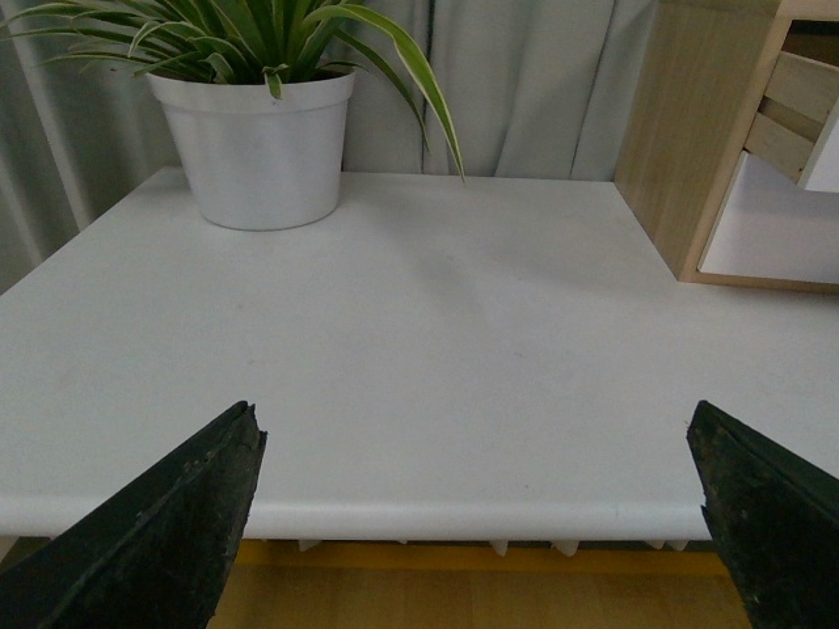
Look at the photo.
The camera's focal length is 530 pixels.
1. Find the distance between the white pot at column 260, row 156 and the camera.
about 44.6 centimetres
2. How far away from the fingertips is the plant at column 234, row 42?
about 39.1 centimetres
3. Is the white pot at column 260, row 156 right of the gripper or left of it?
left
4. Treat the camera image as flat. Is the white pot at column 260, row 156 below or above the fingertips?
above
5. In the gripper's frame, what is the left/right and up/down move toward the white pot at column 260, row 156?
14.5 centimetres left, 3.4 centimetres down
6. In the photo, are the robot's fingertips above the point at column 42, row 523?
yes
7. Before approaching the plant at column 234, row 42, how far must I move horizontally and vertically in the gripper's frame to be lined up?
14.7 centimetres left, 5.4 centimetres up
